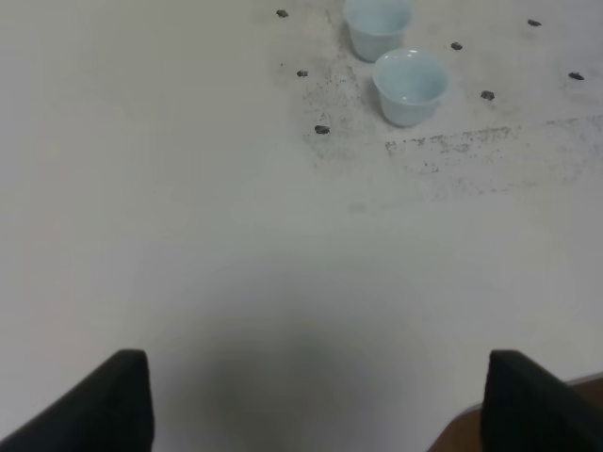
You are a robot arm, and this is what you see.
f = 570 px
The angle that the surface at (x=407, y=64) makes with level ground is 51 degrees.
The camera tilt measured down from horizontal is 55 degrees.
